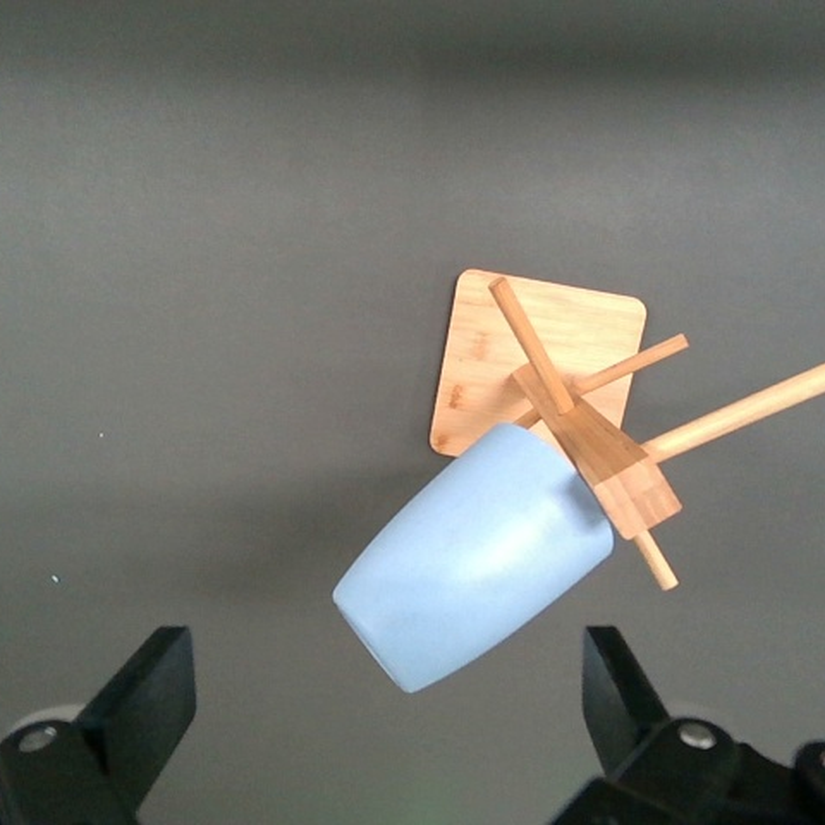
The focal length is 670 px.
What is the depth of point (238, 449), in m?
0.603
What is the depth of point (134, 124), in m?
0.557
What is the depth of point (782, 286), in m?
0.558
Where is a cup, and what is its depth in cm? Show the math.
Pixel: (507, 528)
Opposite edges: (367, 643), (575, 471)
Size in the image = √((575 - 367)² + (643 - 471)²) = 270 px
Real size ≈ 10.8 cm
Distance from the camera = focal length × real size / size in the image = 670 × 10.8 / 270 = 26.8 cm
